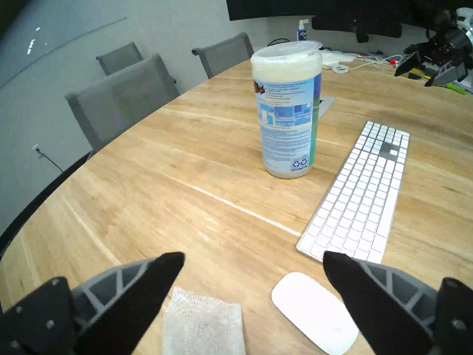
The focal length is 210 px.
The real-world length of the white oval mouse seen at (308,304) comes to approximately 11.2 centimetres.
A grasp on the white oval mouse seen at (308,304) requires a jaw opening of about 5.8 centimetres.
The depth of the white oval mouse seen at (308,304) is 23.7 centimetres.
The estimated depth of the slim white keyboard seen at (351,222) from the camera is 31.5 centimetres.
